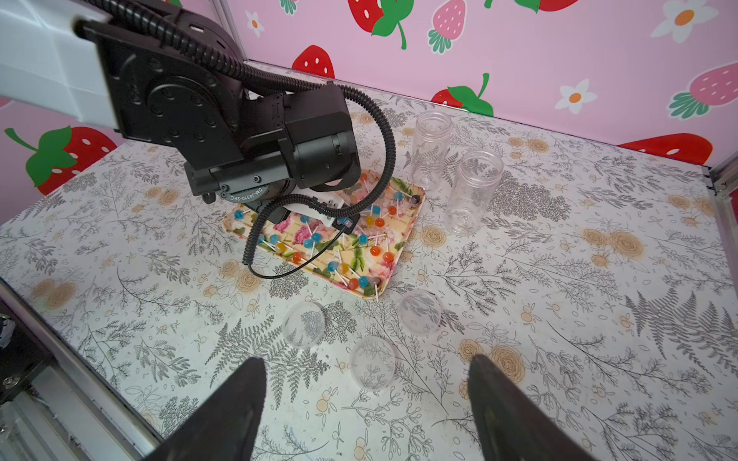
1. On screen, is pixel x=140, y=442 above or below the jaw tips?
below
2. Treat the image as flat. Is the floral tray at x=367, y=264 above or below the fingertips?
above
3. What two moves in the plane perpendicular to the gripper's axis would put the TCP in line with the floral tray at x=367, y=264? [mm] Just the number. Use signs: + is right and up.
2, -134
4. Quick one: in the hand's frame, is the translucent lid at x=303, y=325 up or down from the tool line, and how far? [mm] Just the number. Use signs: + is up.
-179
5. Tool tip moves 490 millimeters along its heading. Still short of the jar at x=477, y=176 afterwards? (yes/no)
no
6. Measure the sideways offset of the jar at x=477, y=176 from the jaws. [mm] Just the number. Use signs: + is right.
148
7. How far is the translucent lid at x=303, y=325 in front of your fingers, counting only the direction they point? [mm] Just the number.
192
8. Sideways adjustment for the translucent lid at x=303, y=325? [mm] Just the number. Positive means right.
-84
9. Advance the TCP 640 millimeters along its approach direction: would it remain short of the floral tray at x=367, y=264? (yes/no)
no
